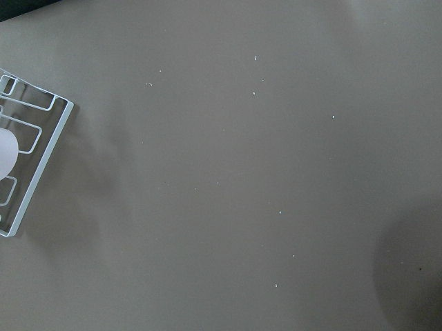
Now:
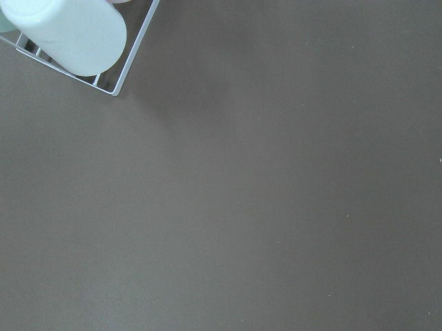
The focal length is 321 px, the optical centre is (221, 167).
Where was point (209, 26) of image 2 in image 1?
[84, 178]
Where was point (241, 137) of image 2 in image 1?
[107, 268]
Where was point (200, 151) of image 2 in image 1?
[75, 280]
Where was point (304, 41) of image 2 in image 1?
[156, 186]
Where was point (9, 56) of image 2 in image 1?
out of view
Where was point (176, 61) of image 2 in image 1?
[59, 206]
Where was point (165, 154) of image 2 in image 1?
[48, 283]
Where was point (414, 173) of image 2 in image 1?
[253, 298]
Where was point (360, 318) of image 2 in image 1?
out of view
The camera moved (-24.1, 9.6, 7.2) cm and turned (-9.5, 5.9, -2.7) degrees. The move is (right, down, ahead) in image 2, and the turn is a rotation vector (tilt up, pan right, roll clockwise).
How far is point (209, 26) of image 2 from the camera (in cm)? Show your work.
In image 1: (84, 178)
Lens distortion: small
Without the rotation = (84, 178) rotated by (9.5, -5.9, 2.7) degrees = (42, 116)
Disparity in x = 42 − 209 = -167 px
Pixels from centre = 42 − 221 = -179 px
Depth = (focal length × move right − pixels from centre × move ahead) / disparity = (321 × (-24.1) − (-179) × 7.2) / (-167) = (-7736.1 − (-1288.8)) / (-167) = -6447.3 / (-167) = 38.6 cm
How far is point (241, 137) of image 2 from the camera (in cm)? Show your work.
In image 1: (107, 268)
Lens distortion: small
Without the rotation = (107, 268) rotated by (9.5, -5.9, 2.7) degrees = (70, 209)
Disparity in x = 70 − 241 = -171 px
Pixels from centre = 70 − 221 = -151 px
Depth = (focal length × move right − pixels from centre × move ahead) / disparity = (321 × (-24.1) − (-151) × 7.2) / (-171) = (-7736.1 − (-1087.2)) / (-171) = -6648.9 / (-171) = 38.9 cm
